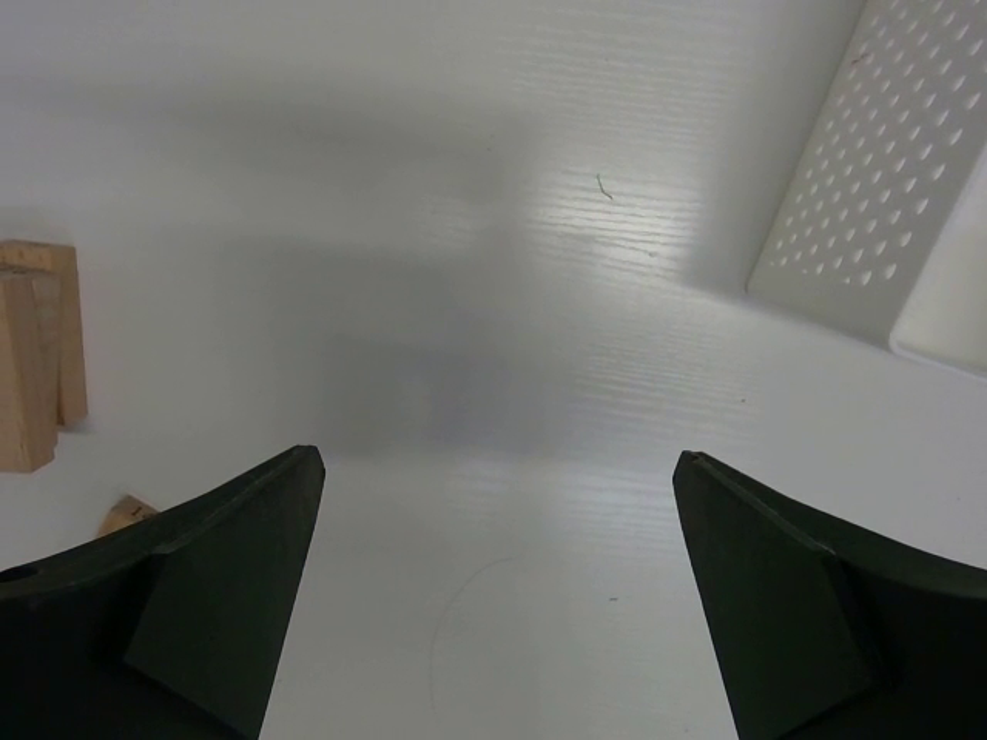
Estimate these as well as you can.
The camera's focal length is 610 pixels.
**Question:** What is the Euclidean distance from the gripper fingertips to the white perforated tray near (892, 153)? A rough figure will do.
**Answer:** 15 cm

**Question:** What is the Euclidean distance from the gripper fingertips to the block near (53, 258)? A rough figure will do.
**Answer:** 21 cm

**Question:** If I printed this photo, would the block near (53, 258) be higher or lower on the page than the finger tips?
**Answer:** higher

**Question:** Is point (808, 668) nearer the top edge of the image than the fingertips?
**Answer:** no

